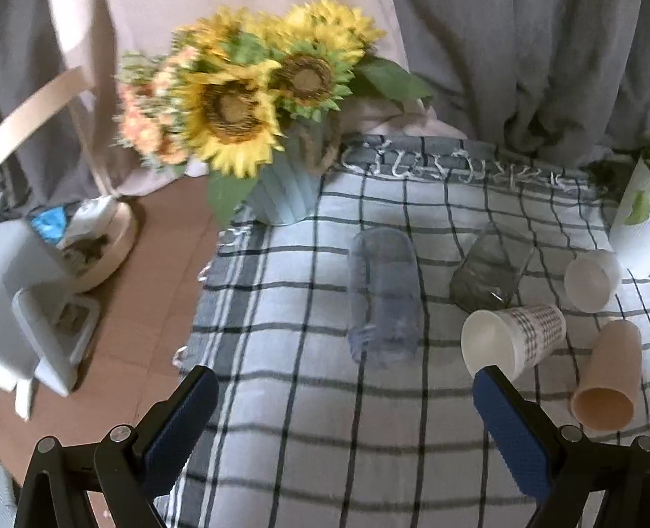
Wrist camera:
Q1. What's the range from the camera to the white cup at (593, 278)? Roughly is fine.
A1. 10 in

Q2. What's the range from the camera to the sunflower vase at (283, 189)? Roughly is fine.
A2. 14 in

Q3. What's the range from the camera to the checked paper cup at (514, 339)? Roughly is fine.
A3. 8 in

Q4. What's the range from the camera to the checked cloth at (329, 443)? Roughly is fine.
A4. 9 in

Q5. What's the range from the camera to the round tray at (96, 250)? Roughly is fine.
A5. 15 in

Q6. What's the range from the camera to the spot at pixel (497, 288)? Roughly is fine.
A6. 10 in

